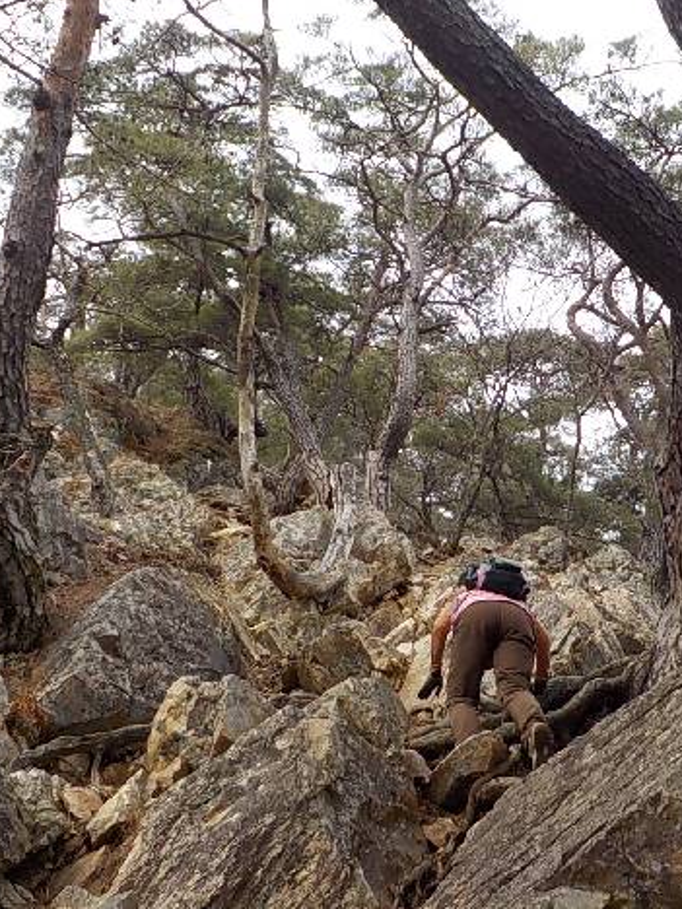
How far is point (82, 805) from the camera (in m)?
3.781
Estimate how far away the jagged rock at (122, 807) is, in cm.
357.2
